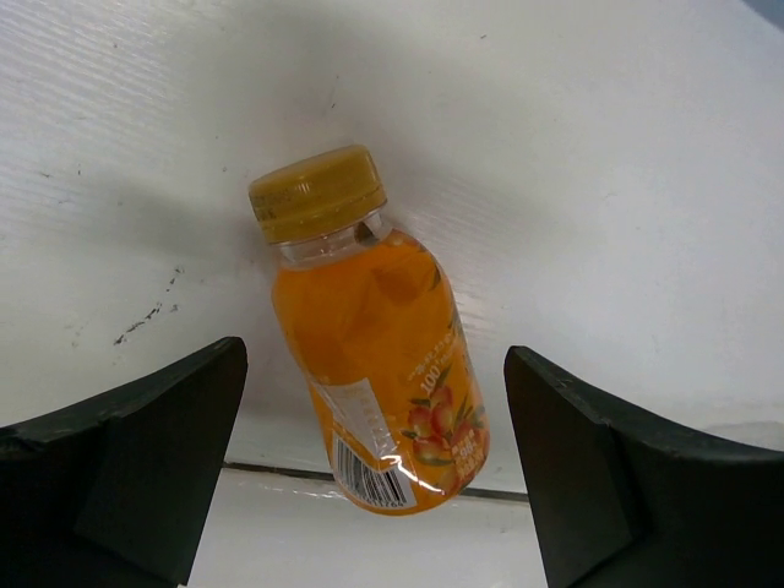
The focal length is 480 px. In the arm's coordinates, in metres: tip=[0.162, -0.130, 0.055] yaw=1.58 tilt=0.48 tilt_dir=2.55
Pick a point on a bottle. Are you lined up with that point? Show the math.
Bottle: at (363, 300)
Where the gripper would land: (372, 352)
Offset right in the picture ≈ -0.003 m
Offset up in the picture ≈ 0.019 m
Picture right, in the arm's axes = (cos(yaw), sin(yaw)) = (cos(1.58), sin(1.58)) = (-0.009, 1.000)
Picture up, in the arm's axes = (-sin(yaw), cos(yaw)) = (-1.000, -0.009)
Move = offset right · picture right + offset up · picture up = -0.003 · (-0.009, 1.000) + 0.019 · (-1.000, -0.009) = (-0.019, -0.003) m
Goal = tip + move = (0.162, -0.130) + (-0.019, -0.003) = (0.143, -0.133) m
Distance to move = √((-0.019)² + (-0.003)²) = 0.019 m
Lined up (within 0.02 m)? 0.019 < 0.02, so yes
